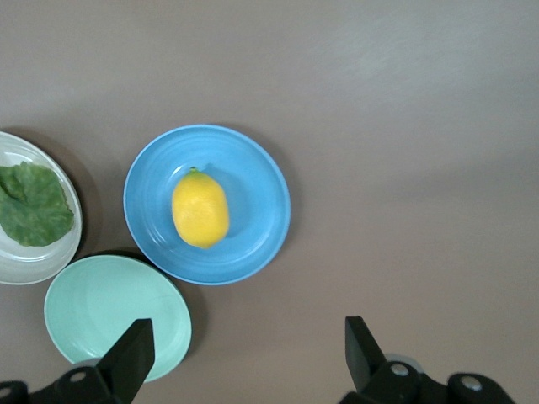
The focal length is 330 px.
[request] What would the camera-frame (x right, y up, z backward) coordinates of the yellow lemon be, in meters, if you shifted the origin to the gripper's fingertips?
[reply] -0.062, 0.054, -0.175
